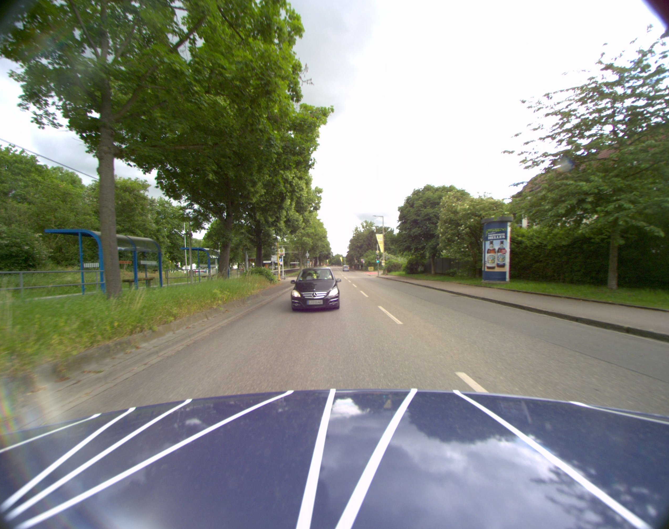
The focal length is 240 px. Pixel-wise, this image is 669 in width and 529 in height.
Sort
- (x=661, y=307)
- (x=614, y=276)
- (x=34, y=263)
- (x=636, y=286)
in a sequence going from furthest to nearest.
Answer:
1. (x=34, y=263)
2. (x=636, y=286)
3. (x=614, y=276)
4. (x=661, y=307)

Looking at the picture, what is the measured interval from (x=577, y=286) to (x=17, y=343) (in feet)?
63.2

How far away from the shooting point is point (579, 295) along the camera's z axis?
31.9 feet

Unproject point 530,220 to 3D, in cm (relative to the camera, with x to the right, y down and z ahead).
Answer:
(819, -185, 1015)

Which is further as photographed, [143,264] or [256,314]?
[143,264]

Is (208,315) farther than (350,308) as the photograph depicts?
No

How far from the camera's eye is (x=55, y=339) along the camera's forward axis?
144 inches

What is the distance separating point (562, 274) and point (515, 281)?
9.31 feet

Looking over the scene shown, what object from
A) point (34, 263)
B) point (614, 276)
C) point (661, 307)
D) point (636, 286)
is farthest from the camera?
point (34, 263)

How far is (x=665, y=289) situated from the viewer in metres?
9.39

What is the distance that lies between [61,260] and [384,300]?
2568cm

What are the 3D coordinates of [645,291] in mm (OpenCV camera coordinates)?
(12410, 1096, 9631)

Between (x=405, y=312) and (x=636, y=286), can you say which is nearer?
(x=405, y=312)

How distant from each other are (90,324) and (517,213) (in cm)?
1438

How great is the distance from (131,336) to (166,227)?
119 feet

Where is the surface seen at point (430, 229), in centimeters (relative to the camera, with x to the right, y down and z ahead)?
(930, -335, 2330)

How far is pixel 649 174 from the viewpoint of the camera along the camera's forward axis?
8253mm

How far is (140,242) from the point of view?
35.9 ft

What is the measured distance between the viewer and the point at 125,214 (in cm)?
2357

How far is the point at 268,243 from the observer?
1957cm

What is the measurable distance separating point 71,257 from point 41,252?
386 centimetres

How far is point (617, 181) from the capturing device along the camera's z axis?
8.12 meters

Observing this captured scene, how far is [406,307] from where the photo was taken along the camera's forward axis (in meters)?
9.99
